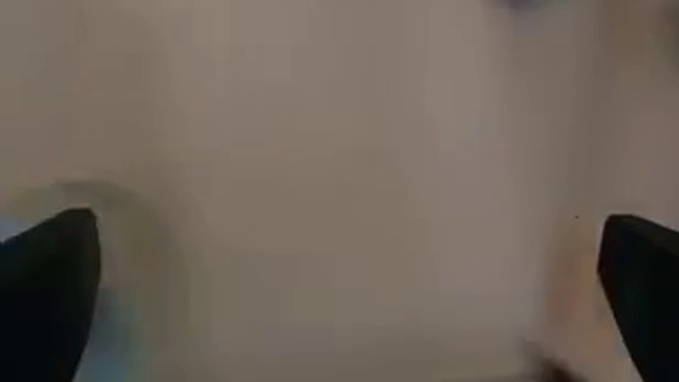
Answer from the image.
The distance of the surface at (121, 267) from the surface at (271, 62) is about 8.4cm.
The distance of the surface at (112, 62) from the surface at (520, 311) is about 16.2cm.
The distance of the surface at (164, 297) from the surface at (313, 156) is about 6.8cm.
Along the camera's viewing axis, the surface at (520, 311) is 25.2cm out.
